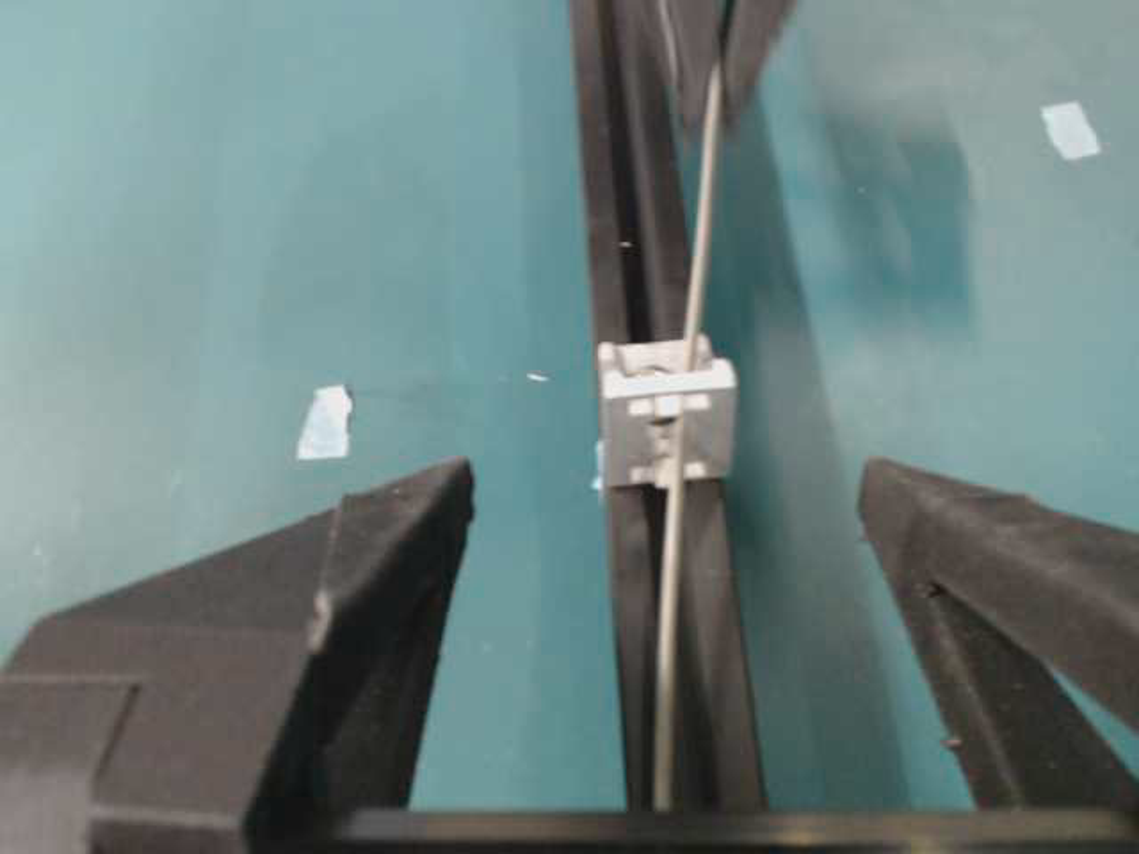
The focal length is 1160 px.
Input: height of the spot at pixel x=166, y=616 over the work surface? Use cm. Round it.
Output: 14 cm.
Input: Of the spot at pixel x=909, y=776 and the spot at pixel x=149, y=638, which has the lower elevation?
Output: The spot at pixel x=909, y=776.
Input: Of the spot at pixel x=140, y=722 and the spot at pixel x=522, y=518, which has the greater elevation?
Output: The spot at pixel x=140, y=722.
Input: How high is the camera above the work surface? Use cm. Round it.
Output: 20 cm.
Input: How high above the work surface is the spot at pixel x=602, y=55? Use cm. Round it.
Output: 4 cm.
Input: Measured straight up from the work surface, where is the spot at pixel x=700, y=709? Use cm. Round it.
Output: 4 cm.
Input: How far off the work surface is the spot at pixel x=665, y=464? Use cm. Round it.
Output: 4 cm.
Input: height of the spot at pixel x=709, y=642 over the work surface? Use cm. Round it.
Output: 4 cm.
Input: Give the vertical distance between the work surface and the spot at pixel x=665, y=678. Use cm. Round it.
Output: 4 cm.
